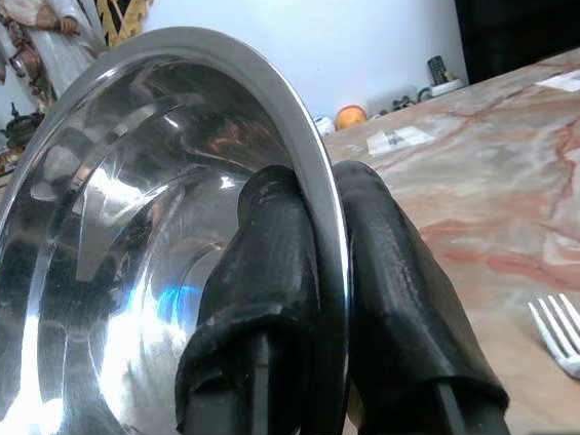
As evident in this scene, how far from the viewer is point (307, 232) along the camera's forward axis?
0.06 metres

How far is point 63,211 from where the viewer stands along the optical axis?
0.499ft

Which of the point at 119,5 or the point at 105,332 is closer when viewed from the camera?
the point at 105,332

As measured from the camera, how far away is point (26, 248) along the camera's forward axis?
0.15 metres

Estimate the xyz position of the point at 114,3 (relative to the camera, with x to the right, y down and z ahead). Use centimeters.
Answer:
(-49.3, -60.1, 117.9)

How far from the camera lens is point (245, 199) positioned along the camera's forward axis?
76 mm

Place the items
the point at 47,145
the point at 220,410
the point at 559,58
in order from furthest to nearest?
1. the point at 559,58
2. the point at 47,145
3. the point at 220,410

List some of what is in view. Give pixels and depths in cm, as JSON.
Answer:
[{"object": "fork", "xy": [577, 346], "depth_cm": 21.6}]

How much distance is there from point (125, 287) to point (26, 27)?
1384mm

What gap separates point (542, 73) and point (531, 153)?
1.198 ft

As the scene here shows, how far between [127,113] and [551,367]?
233 mm

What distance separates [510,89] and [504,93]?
0.02 metres

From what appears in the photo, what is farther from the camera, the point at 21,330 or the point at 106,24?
the point at 106,24

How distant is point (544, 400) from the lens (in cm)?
19.9

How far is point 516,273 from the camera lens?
28.8 centimetres

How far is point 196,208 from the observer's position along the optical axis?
0.15 metres

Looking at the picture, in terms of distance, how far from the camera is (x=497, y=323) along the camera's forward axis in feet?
0.83

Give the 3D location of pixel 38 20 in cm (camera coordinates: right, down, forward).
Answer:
(-71.0, -55.8, 119.1)
